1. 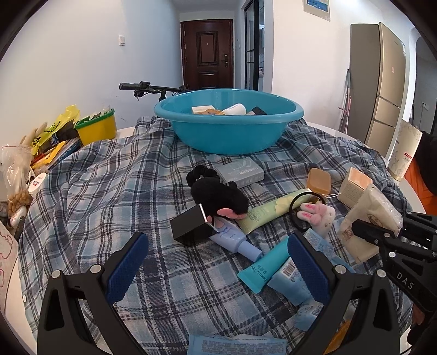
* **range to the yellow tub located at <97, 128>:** 0.393 m.
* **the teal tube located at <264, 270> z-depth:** 0.143 m.
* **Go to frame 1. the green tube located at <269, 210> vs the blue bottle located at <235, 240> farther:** The green tube.
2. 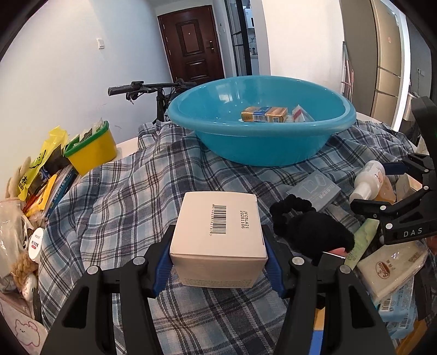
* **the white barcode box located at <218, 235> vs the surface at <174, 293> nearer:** The white barcode box located at <218, 235>.
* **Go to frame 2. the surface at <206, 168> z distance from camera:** 0.281 m.
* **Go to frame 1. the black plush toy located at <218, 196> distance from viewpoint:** 0.184 m.
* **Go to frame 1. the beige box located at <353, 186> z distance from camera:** 0.193 m.
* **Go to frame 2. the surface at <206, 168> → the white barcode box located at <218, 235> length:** 0.192 m.
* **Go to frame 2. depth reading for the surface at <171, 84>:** 0.673 m.
